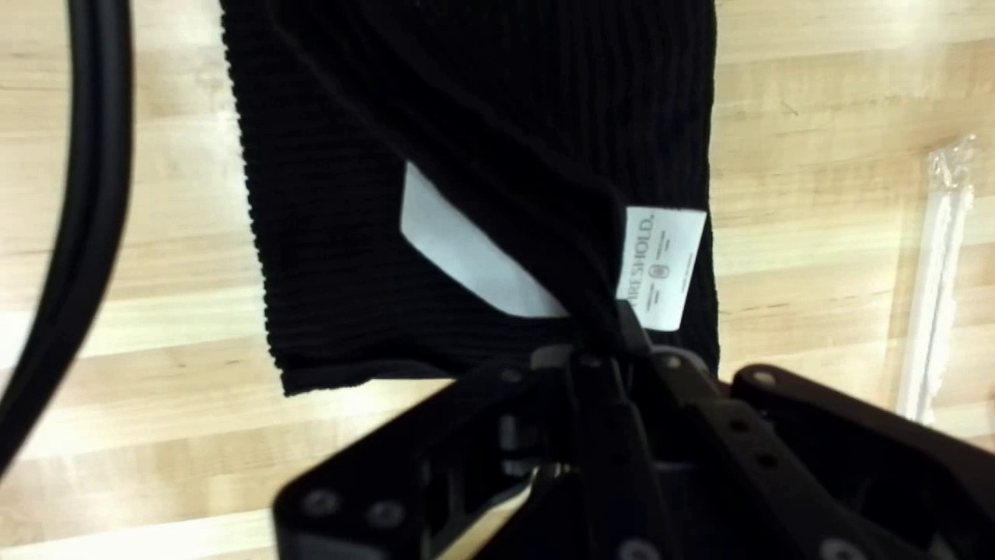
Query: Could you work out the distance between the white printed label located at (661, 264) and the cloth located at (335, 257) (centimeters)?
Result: approx. 13.9 cm
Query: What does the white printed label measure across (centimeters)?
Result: approx. 2.1 cm
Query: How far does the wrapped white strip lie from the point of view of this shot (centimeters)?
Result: approx. 30.8 cm
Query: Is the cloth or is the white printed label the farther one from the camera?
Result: the cloth
